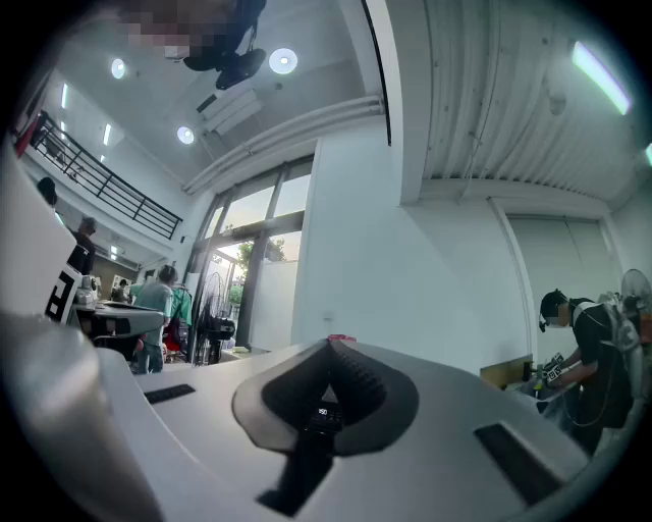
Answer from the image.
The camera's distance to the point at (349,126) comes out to 2.53m.
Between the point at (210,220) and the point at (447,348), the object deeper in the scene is the point at (210,220).
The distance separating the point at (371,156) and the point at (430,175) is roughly 0.98m.
